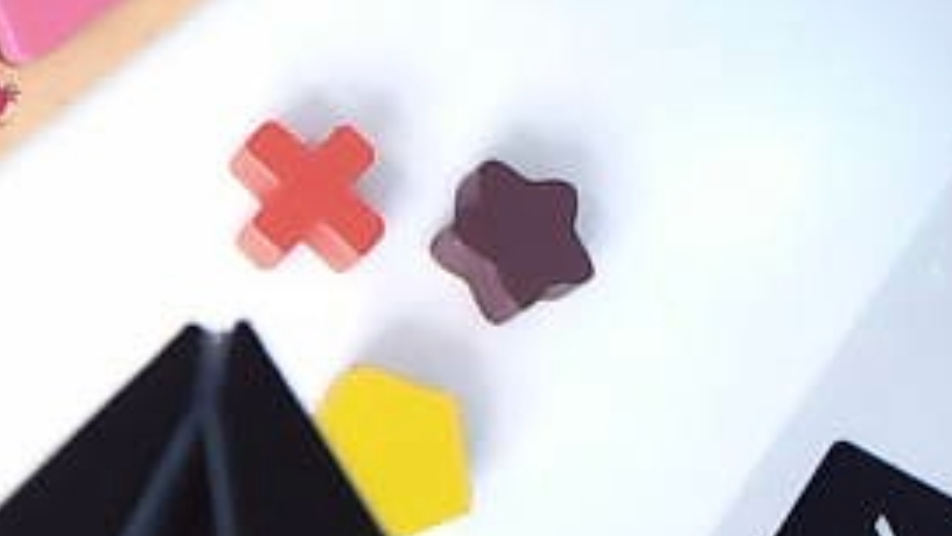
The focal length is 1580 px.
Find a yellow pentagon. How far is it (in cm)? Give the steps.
Location: (393, 450)
Opposite edges: (359, 366), (453, 518)
Span in pixels = √((453 - 359)² + (518 - 366)²) = 179 px
Real span ≈ 3.3 cm
Distance from the camera = focal length · real span / span in pixels = 1580 · 3.3 / 179 = 29.1 cm
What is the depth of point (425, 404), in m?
0.30
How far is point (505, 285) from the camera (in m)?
0.32
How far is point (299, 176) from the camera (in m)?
0.31
